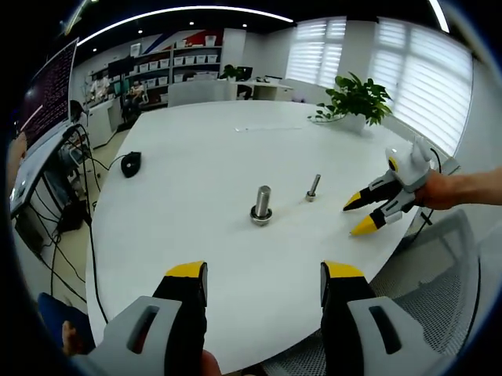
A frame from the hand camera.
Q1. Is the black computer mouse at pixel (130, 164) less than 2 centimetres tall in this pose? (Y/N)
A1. N

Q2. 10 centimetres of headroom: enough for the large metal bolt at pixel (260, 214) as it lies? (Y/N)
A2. Y

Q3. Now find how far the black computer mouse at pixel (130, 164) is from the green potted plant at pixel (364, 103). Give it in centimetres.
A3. 110.9 centimetres

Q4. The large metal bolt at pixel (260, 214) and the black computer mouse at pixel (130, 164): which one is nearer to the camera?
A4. the large metal bolt

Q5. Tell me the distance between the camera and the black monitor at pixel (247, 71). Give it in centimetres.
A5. 242.0 centimetres

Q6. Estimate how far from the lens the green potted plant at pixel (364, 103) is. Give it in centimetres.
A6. 72.4 centimetres

